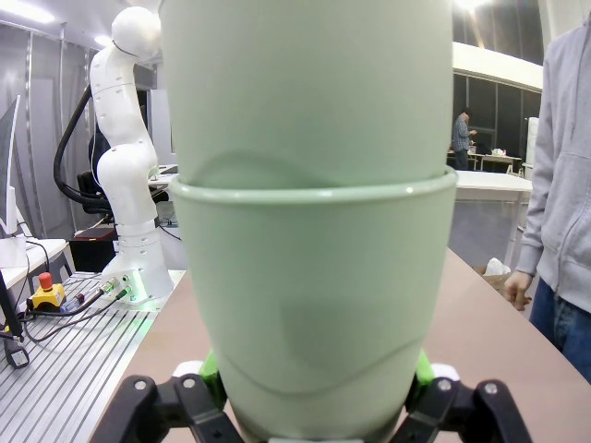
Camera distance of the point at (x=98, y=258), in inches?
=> 79.8 in
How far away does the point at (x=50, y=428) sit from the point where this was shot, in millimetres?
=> 374 mm
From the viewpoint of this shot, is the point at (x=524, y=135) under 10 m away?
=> yes
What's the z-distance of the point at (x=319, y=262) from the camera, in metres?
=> 0.061 m
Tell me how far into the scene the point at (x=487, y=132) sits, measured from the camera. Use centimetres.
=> 590.3 cm
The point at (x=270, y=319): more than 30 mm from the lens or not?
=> yes
